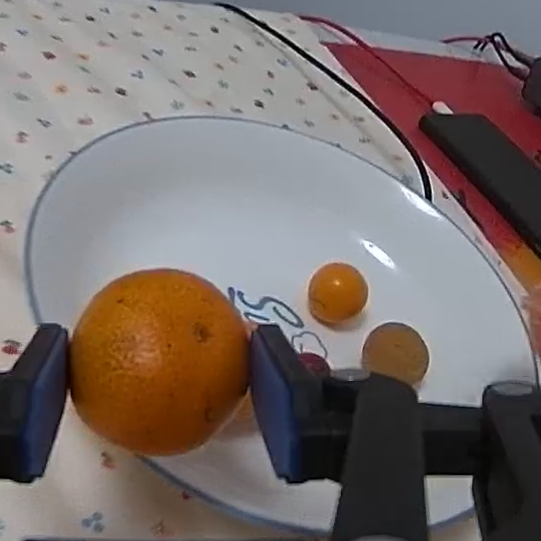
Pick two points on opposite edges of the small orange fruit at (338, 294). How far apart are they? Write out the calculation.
True size ≈ 2.7 cm
Edge pixels: (338, 262), (338, 327)
Apparent size = 327 - 262 = 65 px
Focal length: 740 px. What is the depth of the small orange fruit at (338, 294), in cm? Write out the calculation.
Depth = focal length · true size / apparent size = 740 · 2.7 / 65 = 30.7 cm
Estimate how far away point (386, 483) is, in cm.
7.4
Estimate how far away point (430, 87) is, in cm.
55.4
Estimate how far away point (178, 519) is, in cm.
21.8
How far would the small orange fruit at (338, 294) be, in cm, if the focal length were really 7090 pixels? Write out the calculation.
Depth = focal length · true size / apparent size = 7090 · 2.7 / 65 = 294.5 cm
